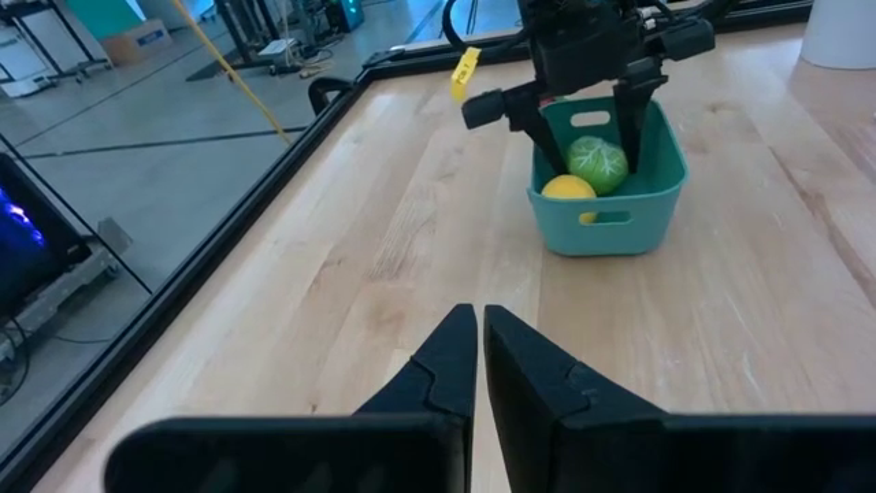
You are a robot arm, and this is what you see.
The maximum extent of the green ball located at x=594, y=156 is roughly 5.1 cm.
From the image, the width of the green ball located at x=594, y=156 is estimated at 3.6 cm.
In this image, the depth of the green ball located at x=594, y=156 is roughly 35.2 cm.
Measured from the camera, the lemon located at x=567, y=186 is 34.0 cm away.
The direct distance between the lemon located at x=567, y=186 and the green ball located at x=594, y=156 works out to 3.8 cm.
